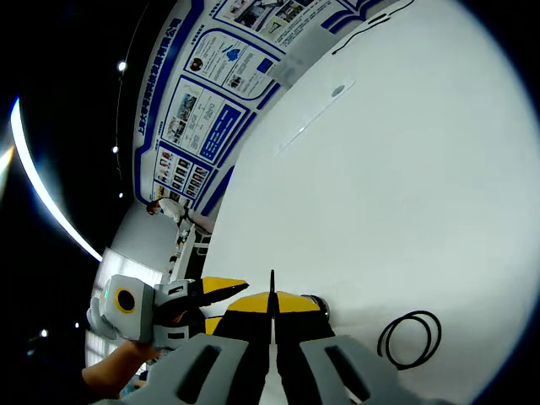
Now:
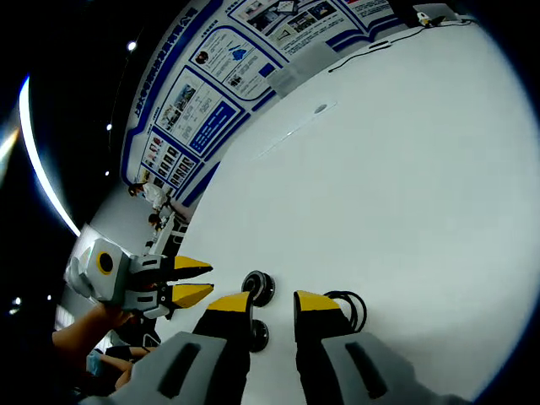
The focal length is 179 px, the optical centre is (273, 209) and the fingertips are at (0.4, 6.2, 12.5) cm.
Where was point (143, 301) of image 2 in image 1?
[175, 338]
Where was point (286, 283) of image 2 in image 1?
[337, 304]
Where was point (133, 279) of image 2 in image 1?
[160, 312]
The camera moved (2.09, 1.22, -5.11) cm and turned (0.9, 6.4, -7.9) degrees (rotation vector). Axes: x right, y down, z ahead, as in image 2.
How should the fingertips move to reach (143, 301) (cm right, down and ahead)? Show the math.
Match in image 1: (175, 338)
Lens distortion: too large to triangulate
Estimated depth ≈ 14.9 cm
Right of the camera ≈ -15.3 cm
Down from the camera ≈ 10.9 cm
Offset = (right, down, depth) - fingertips = (-15.3, 10.9, 14.9) - (0.4, 6.2, 12.5) = (-15.7, 4.7, 2.4) cm
Between the fingers? no
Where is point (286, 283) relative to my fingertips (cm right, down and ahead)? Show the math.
Match in image 1: (337, 304)
Lens distortion: too large to triangulate
Estimated depth ≈ 18.7 cm
Right of the camera ≈ 1.4 cm
Down from the camera ≈ 8.3 cm
Offset = (right, down, depth) - fingertips = (1.4, 8.3, 18.7) - (0.4, 6.2, 12.5) = (1.0, 2.1, 6.2) cm
Between the fingers? no
